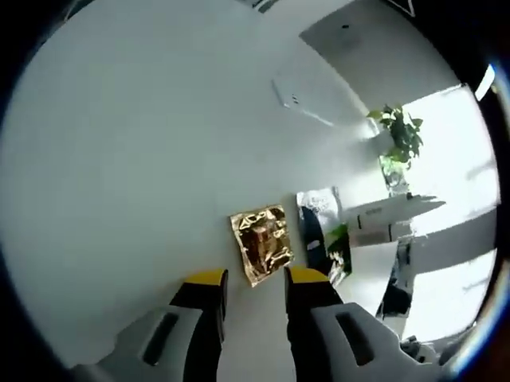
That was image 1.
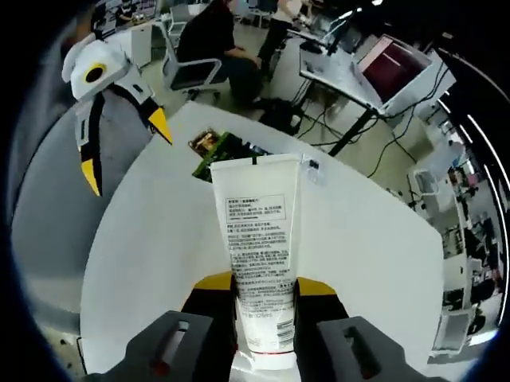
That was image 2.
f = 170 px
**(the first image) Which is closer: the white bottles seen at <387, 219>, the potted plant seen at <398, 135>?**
The white bottles.

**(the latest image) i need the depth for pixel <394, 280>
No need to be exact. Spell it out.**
Two hundred eighty-four millimetres.

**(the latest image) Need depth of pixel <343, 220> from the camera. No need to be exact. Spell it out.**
Three hundred two millimetres.

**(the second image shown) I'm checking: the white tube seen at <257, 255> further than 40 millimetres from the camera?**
Yes.

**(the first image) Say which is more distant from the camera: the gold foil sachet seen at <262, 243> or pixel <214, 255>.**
The gold foil sachet seen at <262, 243>.

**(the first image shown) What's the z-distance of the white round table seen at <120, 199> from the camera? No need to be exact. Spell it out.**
Eighty-six millimetres.

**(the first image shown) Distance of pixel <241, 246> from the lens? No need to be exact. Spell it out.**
One hundred thirty-two millimetres.

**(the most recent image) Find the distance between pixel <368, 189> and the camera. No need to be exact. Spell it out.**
Three hundred sixty-eight millimetres.

